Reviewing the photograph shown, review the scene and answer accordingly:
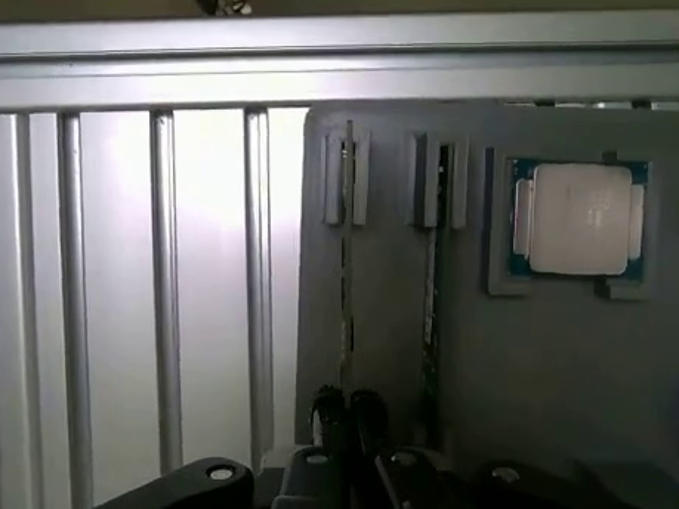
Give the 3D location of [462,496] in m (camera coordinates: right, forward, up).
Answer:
(0.020, 0.097, -0.039)

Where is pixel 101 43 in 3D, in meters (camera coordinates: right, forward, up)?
(-0.097, 0.228, 0.086)

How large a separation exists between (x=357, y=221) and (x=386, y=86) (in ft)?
0.208

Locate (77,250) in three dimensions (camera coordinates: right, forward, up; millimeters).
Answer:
(-110, 237, 2)

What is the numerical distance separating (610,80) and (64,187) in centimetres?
22.9

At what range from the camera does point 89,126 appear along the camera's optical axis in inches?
9.15

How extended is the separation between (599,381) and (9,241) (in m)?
0.248

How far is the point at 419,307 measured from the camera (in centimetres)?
23.1

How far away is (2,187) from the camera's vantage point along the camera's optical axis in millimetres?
231

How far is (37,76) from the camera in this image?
0.752 feet

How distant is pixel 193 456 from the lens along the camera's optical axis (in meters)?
0.245

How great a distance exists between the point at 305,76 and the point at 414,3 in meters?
0.962

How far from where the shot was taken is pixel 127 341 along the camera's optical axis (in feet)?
0.788

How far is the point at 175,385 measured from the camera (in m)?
0.244

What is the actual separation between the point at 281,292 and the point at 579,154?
0.421ft

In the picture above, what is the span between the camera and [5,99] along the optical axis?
0.227 meters

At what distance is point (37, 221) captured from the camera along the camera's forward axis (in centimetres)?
23.3

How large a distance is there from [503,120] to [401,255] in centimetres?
6.6
